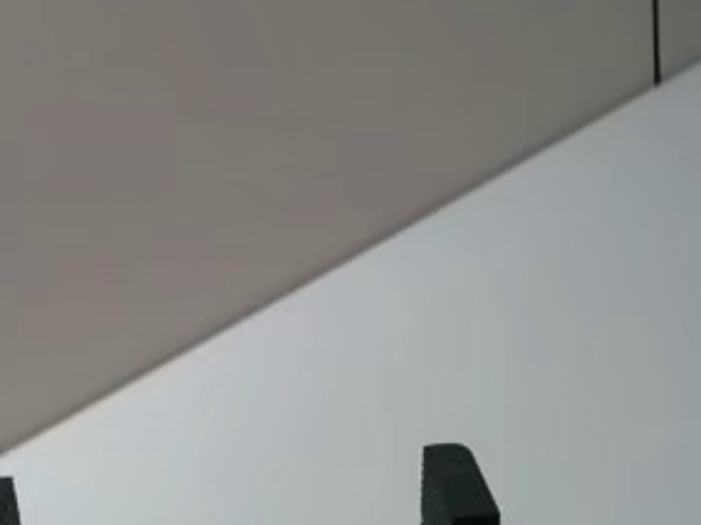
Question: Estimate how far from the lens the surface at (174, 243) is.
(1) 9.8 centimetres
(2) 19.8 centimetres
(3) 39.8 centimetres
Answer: 3

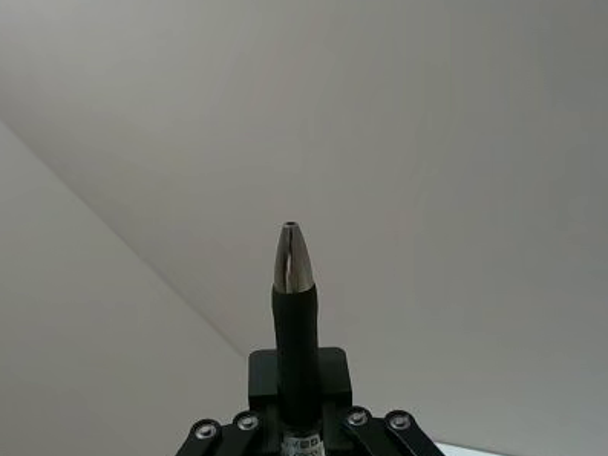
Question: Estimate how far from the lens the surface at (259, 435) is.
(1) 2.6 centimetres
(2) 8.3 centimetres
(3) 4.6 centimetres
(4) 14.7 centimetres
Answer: 4

